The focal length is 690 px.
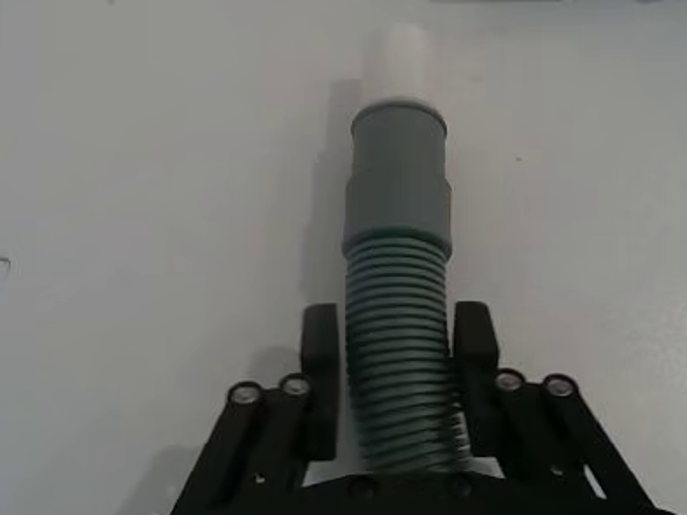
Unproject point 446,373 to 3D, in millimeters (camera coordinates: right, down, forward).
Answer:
(25, 28, 165)

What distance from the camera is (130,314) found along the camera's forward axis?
0.21 meters

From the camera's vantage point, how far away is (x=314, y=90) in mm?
245

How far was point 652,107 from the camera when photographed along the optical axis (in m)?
0.23

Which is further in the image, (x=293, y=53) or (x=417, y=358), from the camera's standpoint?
(x=293, y=53)

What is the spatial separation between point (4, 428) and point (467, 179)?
159 millimetres

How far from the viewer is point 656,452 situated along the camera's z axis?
0.18m

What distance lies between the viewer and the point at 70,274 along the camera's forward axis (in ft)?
0.73

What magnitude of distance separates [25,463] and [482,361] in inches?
5.25

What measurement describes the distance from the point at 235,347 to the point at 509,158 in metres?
0.11

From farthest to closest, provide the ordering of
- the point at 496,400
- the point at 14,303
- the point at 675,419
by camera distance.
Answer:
the point at 14,303
the point at 675,419
the point at 496,400

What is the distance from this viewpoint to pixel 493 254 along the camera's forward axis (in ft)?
0.69

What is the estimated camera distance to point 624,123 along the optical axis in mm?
226

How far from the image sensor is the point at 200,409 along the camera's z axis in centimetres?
20.1

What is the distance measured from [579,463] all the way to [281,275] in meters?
0.11

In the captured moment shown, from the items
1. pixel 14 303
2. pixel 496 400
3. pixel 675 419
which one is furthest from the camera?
pixel 14 303

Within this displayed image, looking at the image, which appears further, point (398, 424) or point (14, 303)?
point (14, 303)

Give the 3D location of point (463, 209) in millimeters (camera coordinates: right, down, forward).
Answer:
(38, -15, 219)

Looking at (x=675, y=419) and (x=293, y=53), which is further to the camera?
(x=293, y=53)

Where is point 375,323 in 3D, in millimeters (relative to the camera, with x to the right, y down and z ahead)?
(8, 16, 169)

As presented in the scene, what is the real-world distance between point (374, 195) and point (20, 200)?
0.13 m

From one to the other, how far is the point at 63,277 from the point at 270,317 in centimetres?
6.9

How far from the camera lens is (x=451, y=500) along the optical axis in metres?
0.11
